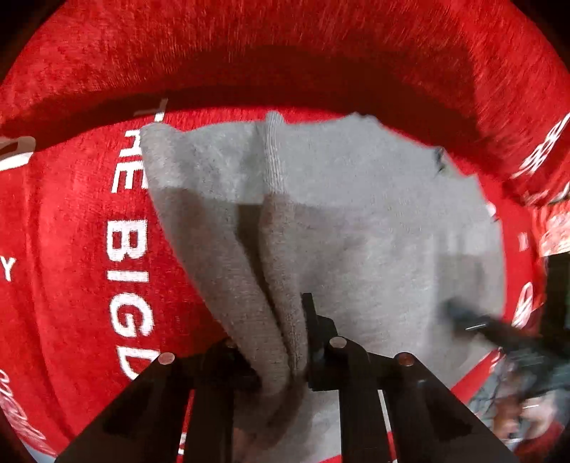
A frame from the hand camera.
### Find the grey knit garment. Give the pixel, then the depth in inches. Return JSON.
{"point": [374, 220], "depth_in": 5.9}

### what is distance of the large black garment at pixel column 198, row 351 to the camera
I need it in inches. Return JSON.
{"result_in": null}

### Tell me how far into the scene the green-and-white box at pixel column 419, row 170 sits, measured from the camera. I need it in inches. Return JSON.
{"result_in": null}

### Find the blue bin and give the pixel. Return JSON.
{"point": null}

